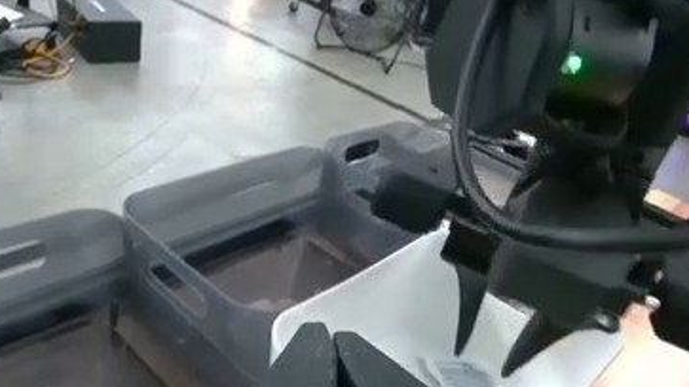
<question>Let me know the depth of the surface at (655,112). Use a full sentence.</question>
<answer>The distance from the camera to the surface at (655,112) is 292 millimeters.</answer>
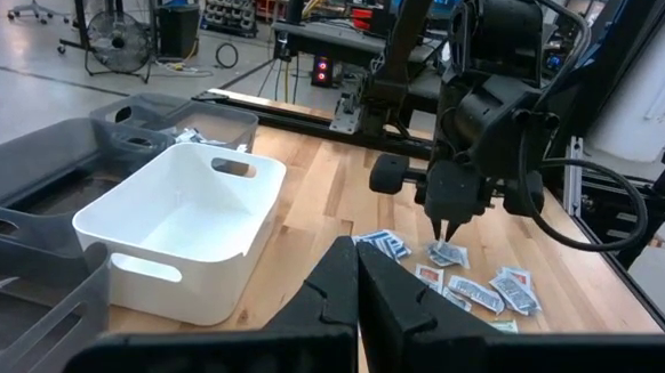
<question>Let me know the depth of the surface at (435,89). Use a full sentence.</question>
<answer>The distance from the camera to the surface at (435,89) is 1144 millimeters.</answer>
